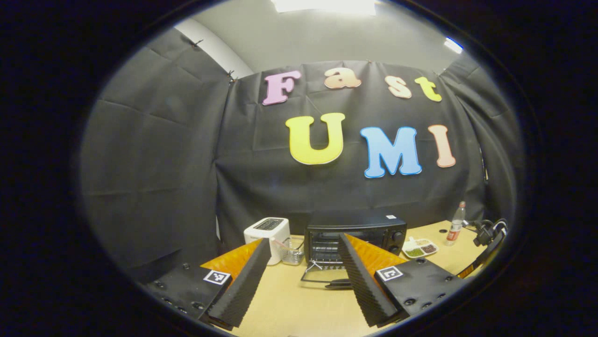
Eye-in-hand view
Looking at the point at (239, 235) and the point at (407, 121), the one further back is the point at (239, 235).
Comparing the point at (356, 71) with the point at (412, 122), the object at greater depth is the point at (356, 71).
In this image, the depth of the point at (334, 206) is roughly 77 cm.
